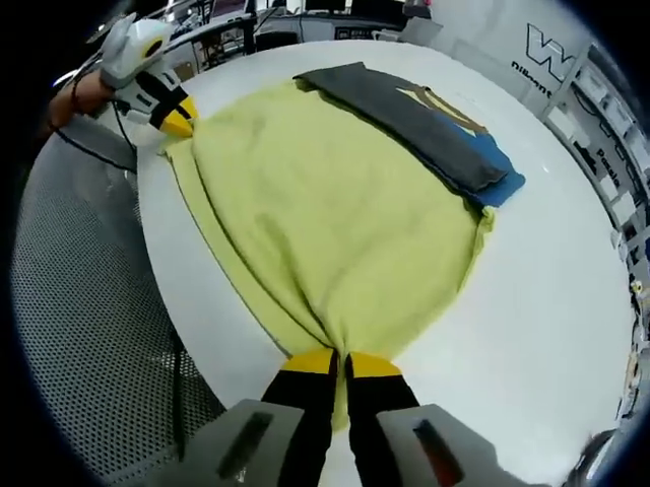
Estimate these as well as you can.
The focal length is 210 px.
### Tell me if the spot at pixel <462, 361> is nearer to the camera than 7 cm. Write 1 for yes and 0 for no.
0

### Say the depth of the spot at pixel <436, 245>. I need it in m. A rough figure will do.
0.15 m or so.

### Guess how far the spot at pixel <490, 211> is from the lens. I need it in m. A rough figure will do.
Depth: 0.16 m.

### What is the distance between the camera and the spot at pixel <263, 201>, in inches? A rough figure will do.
Approximately 6 in.

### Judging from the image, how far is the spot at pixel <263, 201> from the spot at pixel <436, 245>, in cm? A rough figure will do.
Estimated: 14 cm.

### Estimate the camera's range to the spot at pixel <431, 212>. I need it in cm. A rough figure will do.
The spot at pixel <431, 212> sits about 17 cm away.

